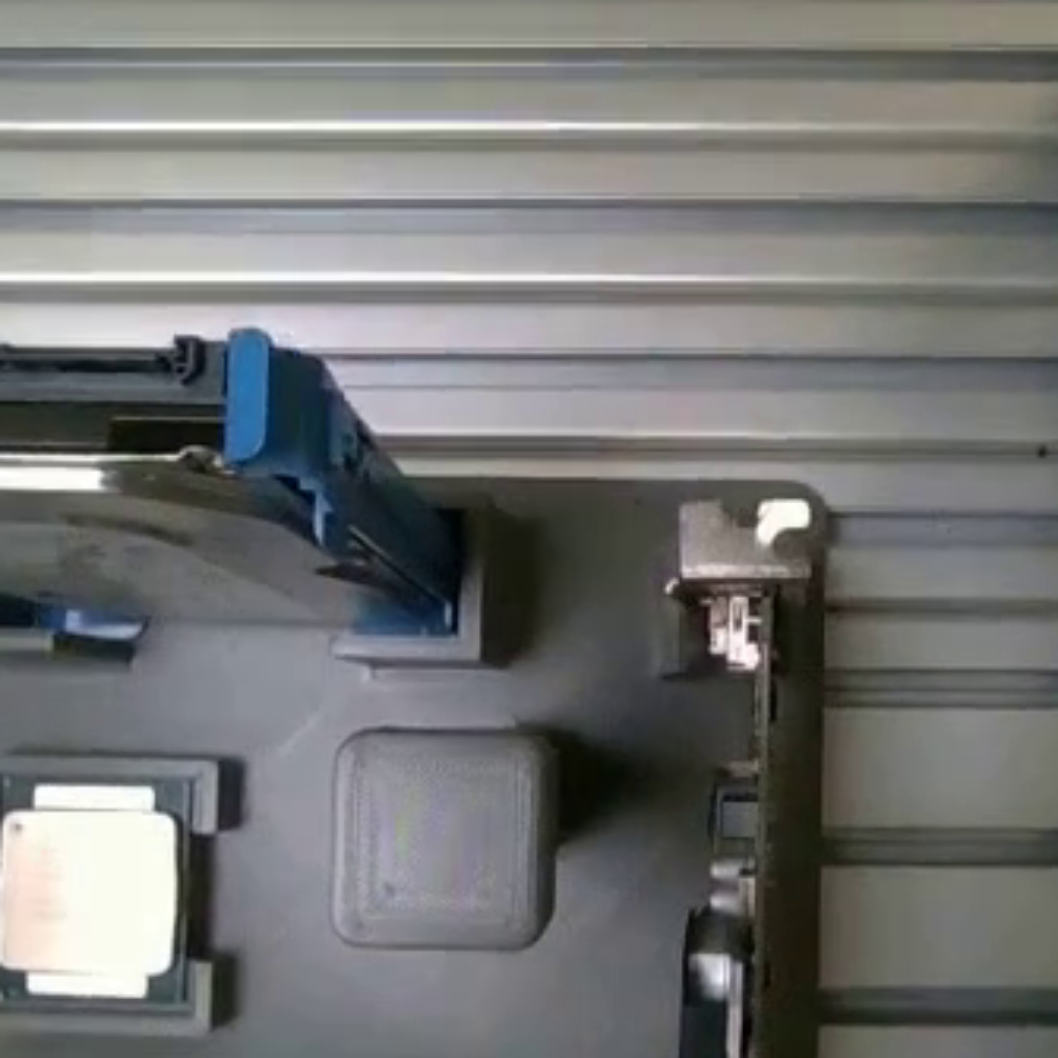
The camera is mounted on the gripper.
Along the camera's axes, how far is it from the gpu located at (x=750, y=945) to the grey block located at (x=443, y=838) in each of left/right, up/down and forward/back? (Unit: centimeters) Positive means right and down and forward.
[-4.6, -2.8, -6.5]

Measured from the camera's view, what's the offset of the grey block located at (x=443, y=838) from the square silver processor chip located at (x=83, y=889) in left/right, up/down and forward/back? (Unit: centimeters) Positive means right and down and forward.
[10.5, -2.9, -12.6]

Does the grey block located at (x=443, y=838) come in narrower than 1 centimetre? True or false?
False.

